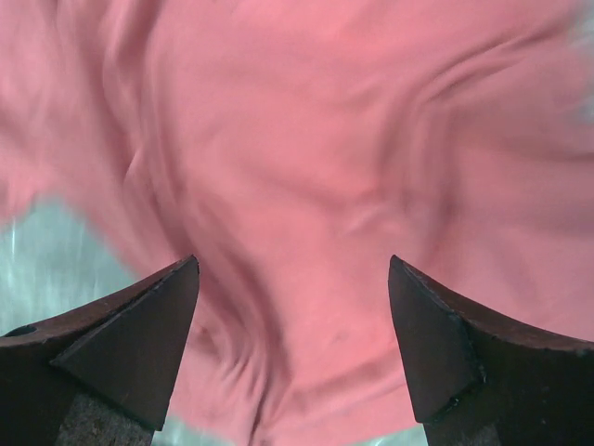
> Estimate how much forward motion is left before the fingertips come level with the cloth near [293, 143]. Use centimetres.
10.9
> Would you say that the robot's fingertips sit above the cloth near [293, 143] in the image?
no
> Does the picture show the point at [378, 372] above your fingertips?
no
